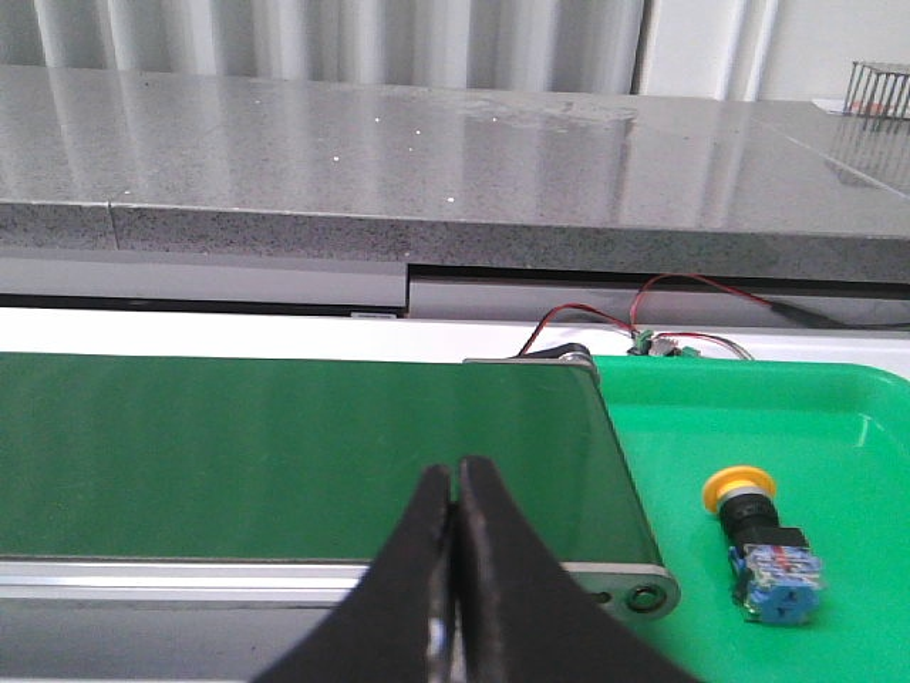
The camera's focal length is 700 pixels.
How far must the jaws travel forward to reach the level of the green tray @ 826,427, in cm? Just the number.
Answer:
32.5
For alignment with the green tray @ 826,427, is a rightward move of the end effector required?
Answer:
Yep
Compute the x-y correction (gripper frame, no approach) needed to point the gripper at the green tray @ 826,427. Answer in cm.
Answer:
right 24.8; down 16.1
